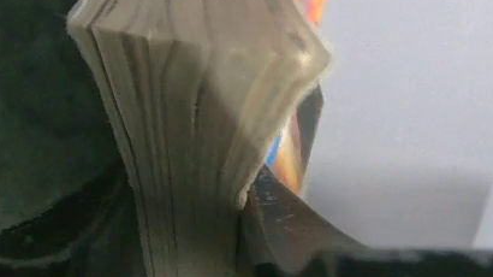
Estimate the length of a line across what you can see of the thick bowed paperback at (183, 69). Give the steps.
Physical span ~ 3.5 cm
Endpoints: (86, 62), (318, 79)
Span in the image = sqrt((318 - 86)**2 + (79 - 62)**2) = 233 px
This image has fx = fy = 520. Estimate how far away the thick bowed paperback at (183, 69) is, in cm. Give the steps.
Distance = focal length * physical span / span in the image = 520 * 3.5 / 233 = 7.8 cm
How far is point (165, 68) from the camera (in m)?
0.077
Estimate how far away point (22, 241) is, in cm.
7.2
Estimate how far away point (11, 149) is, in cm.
13.1
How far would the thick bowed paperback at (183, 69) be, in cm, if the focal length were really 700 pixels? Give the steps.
Distance = focal length * physical span / span in the image = 700 * 3.5 / 233 = 10.5 cm
